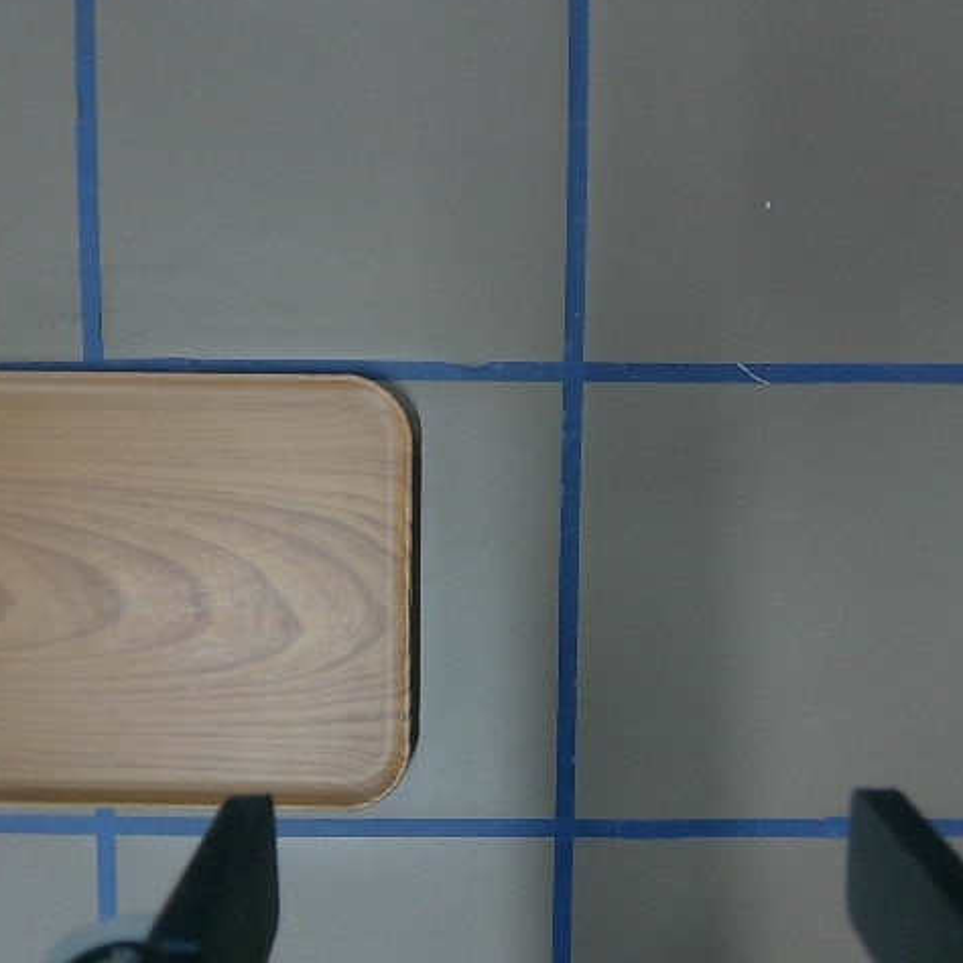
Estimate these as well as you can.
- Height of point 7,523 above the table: 0 millimetres.
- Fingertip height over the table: 327 millimetres.
